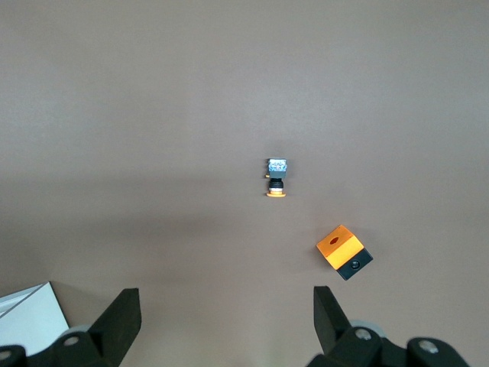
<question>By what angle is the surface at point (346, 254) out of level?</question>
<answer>4 degrees</answer>
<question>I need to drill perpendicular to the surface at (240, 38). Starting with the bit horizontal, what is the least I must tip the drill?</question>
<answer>90 degrees</answer>
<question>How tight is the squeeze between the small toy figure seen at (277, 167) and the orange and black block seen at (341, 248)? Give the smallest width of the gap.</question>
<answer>0.128m</answer>
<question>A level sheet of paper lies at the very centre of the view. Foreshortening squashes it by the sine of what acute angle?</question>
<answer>81 degrees</answer>
